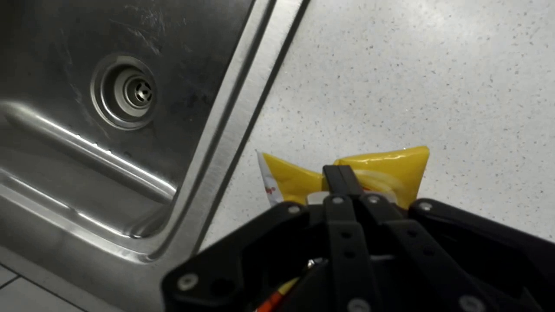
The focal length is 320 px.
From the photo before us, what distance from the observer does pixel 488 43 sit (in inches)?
11.77

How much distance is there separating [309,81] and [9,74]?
483 millimetres

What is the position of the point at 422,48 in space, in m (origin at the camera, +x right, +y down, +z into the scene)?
(0.138, -0.105, 0.308)

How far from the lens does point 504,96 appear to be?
305 millimetres

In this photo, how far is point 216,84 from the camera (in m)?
0.454

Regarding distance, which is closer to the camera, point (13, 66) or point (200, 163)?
point (200, 163)

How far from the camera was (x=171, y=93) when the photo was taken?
0.473 meters

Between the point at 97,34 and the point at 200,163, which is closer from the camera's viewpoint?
the point at 200,163

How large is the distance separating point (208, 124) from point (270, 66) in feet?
0.311

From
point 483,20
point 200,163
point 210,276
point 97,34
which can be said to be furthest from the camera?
point 97,34

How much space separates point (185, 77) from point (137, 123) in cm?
11.1

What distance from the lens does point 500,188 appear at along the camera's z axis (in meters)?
0.322

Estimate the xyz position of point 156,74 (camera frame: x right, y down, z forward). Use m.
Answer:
(-0.183, -0.122, 0.472)

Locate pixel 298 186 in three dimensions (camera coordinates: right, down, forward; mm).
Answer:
(10, 17, 176)

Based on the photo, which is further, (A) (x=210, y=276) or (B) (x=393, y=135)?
(B) (x=393, y=135)

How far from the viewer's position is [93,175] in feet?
1.530

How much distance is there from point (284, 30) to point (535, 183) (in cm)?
29.2

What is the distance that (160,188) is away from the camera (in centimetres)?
47.8

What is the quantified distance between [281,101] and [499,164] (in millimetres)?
228

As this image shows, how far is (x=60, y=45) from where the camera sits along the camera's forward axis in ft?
1.598

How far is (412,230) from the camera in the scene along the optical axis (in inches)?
3.93

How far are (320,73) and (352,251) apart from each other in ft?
0.860

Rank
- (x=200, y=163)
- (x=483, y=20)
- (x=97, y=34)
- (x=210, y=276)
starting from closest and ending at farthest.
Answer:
(x=210, y=276)
(x=483, y=20)
(x=200, y=163)
(x=97, y=34)
